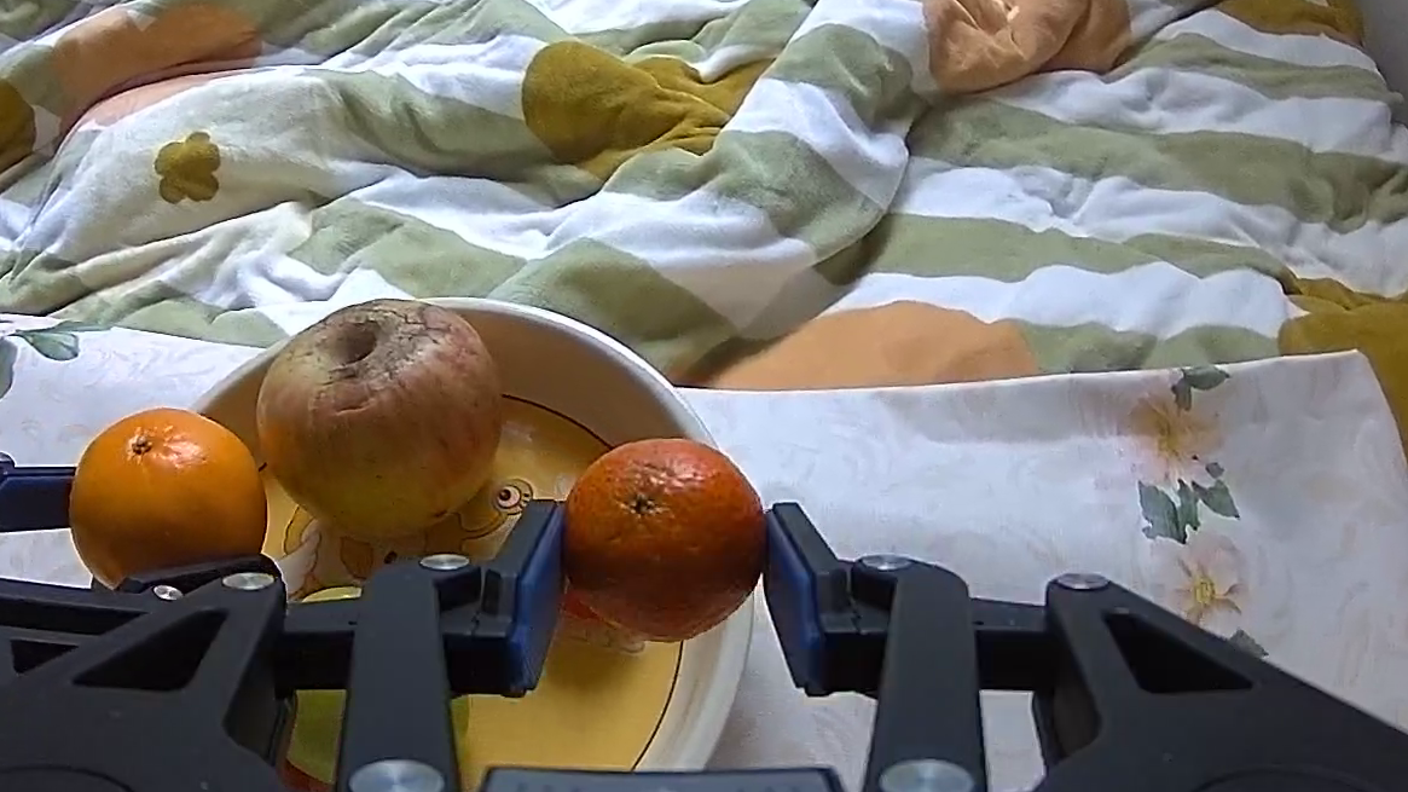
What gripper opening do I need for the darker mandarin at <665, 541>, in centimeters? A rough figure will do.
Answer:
3
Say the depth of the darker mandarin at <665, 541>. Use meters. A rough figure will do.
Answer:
0.12
